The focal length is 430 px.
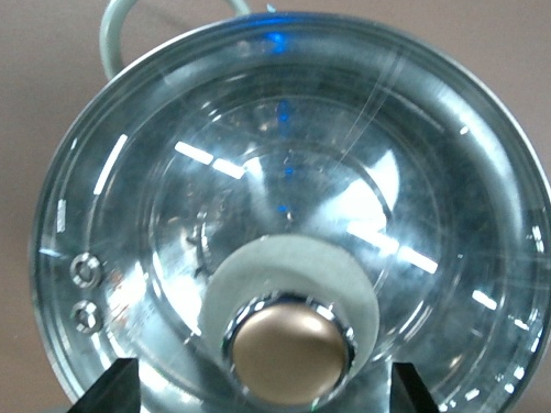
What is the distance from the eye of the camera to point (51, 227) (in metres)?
0.195

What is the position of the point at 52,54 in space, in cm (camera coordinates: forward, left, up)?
(31.5, 16.0, 10.9)

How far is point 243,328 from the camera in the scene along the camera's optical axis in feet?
0.420

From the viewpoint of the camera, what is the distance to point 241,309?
0.437ft

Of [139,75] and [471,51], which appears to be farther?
[471,51]

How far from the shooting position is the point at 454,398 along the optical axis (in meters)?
0.207

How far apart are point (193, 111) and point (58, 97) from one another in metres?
0.164

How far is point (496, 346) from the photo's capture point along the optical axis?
0.201 meters

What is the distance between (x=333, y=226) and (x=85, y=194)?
0.131 metres

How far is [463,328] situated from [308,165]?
120 mm

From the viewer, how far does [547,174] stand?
308 millimetres

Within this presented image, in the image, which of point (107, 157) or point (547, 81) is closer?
point (107, 157)

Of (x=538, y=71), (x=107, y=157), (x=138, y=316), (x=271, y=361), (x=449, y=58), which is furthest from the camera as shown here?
(x=538, y=71)

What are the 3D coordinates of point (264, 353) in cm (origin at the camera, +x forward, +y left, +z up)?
(12.8, 0.3, -4.5)

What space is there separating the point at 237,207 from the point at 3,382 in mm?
276

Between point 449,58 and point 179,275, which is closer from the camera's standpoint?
point 449,58

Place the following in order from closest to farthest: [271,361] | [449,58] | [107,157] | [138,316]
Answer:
[271,361], [449,58], [107,157], [138,316]

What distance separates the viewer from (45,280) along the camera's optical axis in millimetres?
198

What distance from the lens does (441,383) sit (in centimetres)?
21.2

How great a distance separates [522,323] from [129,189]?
7.91 inches

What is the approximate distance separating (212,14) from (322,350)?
0.257 metres

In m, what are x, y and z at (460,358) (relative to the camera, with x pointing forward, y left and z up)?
(0.211, -0.095, -0.078)

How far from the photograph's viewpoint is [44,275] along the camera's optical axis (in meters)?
0.198
